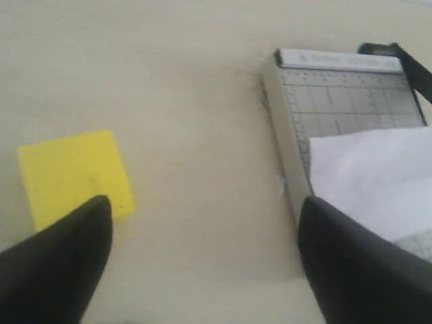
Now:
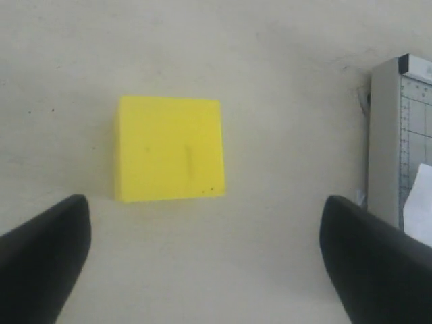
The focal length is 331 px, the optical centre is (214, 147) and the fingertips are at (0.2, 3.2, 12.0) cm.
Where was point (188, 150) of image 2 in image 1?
[91, 178]
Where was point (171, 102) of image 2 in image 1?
[66, 142]
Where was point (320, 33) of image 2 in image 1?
[208, 49]
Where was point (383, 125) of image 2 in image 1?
[279, 114]
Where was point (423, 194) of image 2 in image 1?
[323, 163]
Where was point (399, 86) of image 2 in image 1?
[280, 76]
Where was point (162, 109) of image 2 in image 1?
[59, 149]
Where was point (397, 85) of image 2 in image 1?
[279, 76]
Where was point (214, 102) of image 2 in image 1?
[107, 131]
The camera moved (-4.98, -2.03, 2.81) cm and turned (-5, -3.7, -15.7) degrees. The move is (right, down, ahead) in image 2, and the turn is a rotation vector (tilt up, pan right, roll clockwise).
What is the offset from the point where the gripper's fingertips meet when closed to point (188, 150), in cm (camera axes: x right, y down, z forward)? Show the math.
In image 1: (91, 178)
Lens distortion: small
Corrected for the turn = (91, 178) rotated by (5, 3.7, 15.7) degrees = (115, 118)
Disparity in x = 115 - 188 = -73 px
Pixels from centre = 115 - 214 = -99 px
Depth = (focal length * move right - pixels from centre * move ahead) / disparity = (331 * (-4.98) - (-99) * 2.81) / (-73) = (-1648.38 - (-278.19)) / (-73) = -1370.19 / (-73) = 18.8 cm
Right of the camera = (x - centre x) * depth / focal length = (188 - 214) * 18.8 / 331 = -1.5 cm
Down from the camera = (y - centre y) * depth / focal length = (150 - 147) * 18.8 / 331 = 0.2 cm
From the fingertips = (right, down, depth) - fingertips = (-1.5, 0.2, 18.8) - (0.2, 3.2, 12.0) = (-1.7, -3.0, 6.8) cm
Between the fingers? no
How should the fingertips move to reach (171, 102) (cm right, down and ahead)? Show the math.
In image 1: (66, 142)
Lens distortion: small
Corrected for the turn = (66, 142) rotated by (5, 3.7, 15.7) degrees = (100, 77)
Disparity in x = 100 - 171 = -71 px
Pixels from centre = 100 - 214 = -114 px
Depth = (focal length * move right - pixels from centre * move ahead) / disparity = (331 * (-4.98) - (-114) * 2.81) / (-71) = (-1648.38 - (-320.34)) / (-71) = -1328.04 / (-71) = 18.7 cm
Right of the camera = (x - centre x) * depth / focal length = (171 - 214) * 18.7 / 331 = -2.4 cm
Down from the camera = (y - centre y) * depth / focal length = (102 - 147) * 18.7 / 331 = -2.5 cm
From the fingertips = (right, down, depth) - fingertips = (-2.4, -2.5, 18.7) - (0.2, 3.2, 12.0) = (-2.6, -5.7, 6.7) cm
Between the fingers? no
